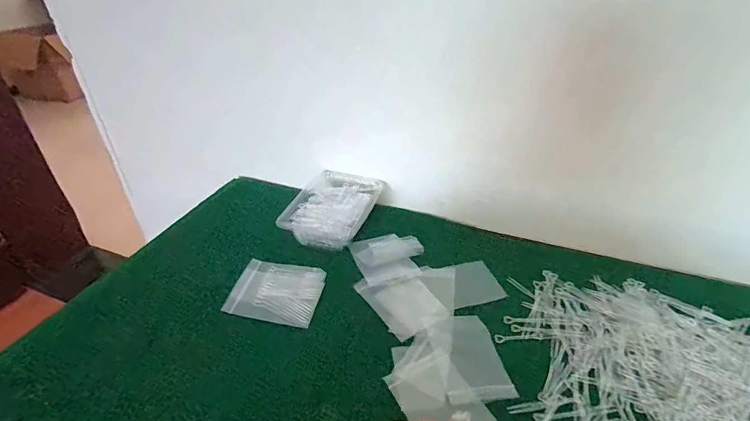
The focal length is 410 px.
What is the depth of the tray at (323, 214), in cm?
71.3
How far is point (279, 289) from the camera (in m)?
0.579
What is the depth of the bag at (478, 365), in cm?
49.4
